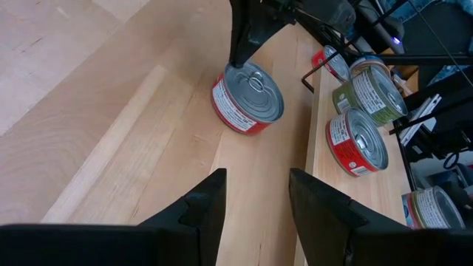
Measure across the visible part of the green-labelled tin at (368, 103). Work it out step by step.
Real size ≈ 7.6 cm
Opposite edges: (352, 78), (382, 124)
Size in the image = √((382 - 352)² + (124 - 78)²) = 55 px
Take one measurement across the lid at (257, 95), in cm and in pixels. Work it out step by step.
Real size ≈ 7.7 cm
Opposite edges: (234, 67), (277, 119)
Size in the image = √((277 - 234)² + (119 - 67)²) = 67 px
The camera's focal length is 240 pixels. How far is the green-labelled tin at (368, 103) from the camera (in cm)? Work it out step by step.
Distance from the camera = focal length · real size / size in the image = 240 · 7.6 / 55 = 33.2 cm
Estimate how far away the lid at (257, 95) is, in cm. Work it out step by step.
Distance from the camera = focal length · real size / size in the image = 240 · 7.7 / 67 = 27.6 cm
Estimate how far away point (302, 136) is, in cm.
35.2
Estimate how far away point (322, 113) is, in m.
0.324
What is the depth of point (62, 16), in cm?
21.0
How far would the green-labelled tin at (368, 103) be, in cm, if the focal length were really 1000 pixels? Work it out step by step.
Distance from the camera = focal length · real size / size in the image = 1000 · 7.6 / 55 = 138.2 cm
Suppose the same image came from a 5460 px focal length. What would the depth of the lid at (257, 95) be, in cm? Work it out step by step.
Distance from the camera = focal length · real size / size in the image = 5460 · 7.7 / 67 = 627.5 cm
